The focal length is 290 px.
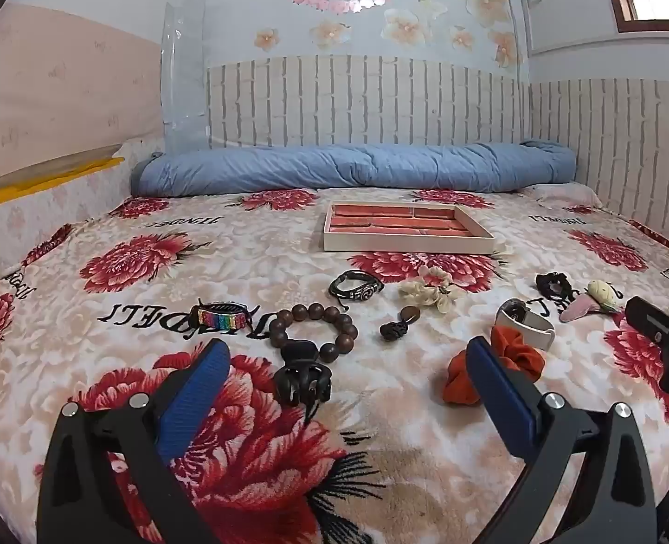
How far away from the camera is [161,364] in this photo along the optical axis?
249 mm

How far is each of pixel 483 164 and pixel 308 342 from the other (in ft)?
3.573

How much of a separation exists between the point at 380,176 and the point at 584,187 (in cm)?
96.9

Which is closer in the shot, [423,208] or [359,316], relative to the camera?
[359,316]

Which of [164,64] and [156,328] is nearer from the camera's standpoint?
[156,328]

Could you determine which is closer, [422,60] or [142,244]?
[142,244]

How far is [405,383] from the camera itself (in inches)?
9.55

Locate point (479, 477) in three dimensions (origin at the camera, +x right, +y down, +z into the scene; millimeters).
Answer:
(100, 148, 145)

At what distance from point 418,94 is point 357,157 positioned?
63.4 centimetres

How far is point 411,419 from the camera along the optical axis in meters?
0.204

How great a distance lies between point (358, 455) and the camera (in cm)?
17.6

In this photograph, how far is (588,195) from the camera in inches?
34.19

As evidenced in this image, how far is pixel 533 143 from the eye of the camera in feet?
3.601

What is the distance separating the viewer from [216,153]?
1033 mm

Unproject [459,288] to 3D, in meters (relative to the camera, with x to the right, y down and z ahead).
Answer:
(0.171, 0.024, 0.369)

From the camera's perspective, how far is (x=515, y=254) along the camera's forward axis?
49.6 centimetres

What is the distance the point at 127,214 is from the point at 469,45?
71.98 inches
